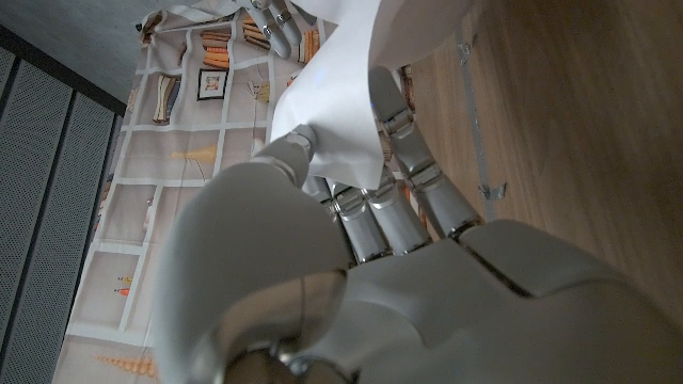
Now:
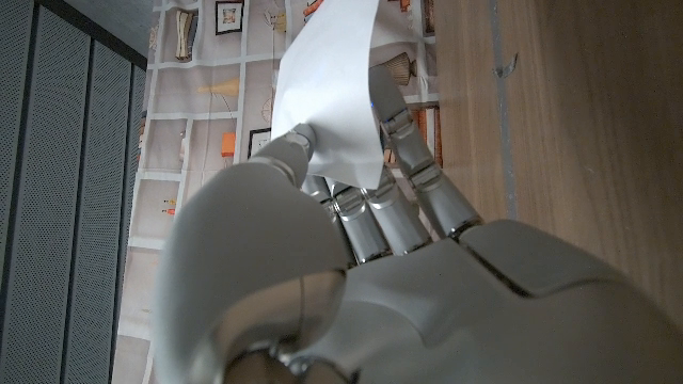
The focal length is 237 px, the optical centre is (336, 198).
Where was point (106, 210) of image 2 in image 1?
[60, 270]
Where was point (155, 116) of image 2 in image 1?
[121, 181]
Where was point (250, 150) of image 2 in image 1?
hidden
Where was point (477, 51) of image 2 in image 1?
[459, 153]
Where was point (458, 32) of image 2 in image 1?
[438, 124]
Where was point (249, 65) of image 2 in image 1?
[228, 132]
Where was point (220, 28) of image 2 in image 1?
[202, 94]
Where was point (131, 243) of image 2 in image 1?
[71, 331]
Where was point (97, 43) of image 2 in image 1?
[80, 95]
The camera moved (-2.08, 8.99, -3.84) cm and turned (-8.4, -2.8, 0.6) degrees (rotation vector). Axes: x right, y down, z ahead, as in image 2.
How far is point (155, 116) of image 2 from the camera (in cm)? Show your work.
Same point in image 1: (121, 181)
Lens distortion: small, but non-square pixels can throw off triangulation
Depth ≈ 71.5 cm
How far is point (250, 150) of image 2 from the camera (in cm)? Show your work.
Same point in image 1: hidden, so can't triangulate
Depth ≈ 63.7 cm
